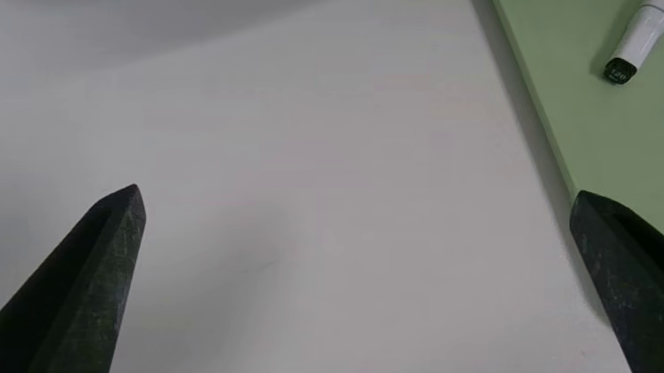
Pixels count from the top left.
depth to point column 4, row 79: 11.9 in.
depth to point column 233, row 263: 10.8 in.
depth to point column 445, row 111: 11.6 in.
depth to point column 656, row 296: 3.6 in.
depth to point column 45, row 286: 3.5 in.
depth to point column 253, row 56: 11.9 in.
